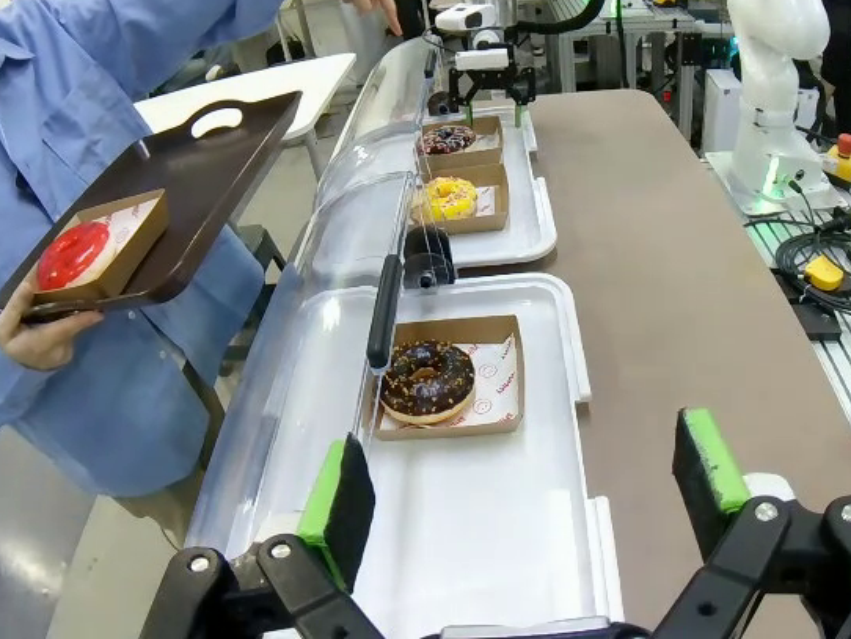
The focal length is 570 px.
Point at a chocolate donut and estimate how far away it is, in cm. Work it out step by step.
Pixel: (429, 376)
Edges: (383, 383), (473, 383)
Apparent span = 473 − 383 = 90 px
Physical span ≈ 8.2 cm
Depth = focal length × physical span / apparent span = 570 × 8.2 / 90 = 51.9 cm
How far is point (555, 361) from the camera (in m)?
0.538
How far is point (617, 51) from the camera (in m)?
2.722
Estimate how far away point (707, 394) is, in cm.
49.4
